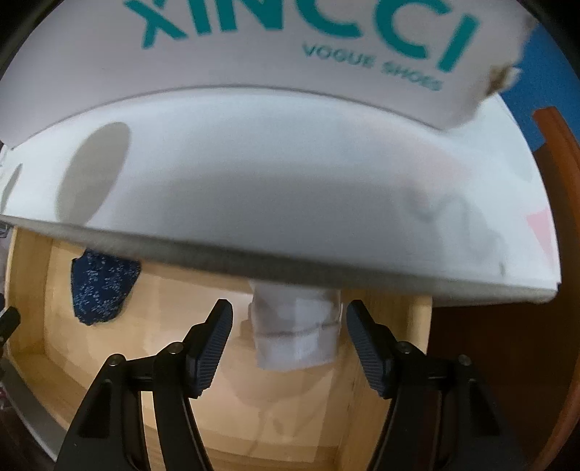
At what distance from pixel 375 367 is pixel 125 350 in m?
0.30

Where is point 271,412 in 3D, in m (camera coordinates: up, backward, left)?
(-0.202, -0.220, 0.032)

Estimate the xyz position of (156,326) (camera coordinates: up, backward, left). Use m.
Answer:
(-0.094, -0.217, 0.167)

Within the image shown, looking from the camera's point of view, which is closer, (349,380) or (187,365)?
(187,365)

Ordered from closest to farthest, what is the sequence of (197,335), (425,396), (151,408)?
(425,396) < (197,335) < (151,408)

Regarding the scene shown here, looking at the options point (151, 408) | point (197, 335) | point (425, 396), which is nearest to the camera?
point (425, 396)

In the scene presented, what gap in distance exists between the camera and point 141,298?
21.9 centimetres

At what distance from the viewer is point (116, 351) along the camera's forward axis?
0.20 metres

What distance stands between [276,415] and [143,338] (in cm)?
18.8

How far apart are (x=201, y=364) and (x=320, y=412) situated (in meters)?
0.23

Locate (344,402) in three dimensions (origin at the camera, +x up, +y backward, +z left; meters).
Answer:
(-0.194, -0.228, -0.059)

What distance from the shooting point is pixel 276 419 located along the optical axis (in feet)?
0.72

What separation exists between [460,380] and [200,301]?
0.788 feet

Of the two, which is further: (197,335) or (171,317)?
(171,317)

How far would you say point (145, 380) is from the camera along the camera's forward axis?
0.06 meters

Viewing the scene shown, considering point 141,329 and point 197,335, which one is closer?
point 197,335

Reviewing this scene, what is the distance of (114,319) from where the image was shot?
0.685 ft

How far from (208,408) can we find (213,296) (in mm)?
150

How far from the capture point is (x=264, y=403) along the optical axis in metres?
0.22

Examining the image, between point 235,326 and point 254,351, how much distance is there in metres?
0.04

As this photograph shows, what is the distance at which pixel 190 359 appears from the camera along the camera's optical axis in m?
0.07

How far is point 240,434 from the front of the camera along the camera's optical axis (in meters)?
0.21

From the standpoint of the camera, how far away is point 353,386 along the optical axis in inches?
9.08
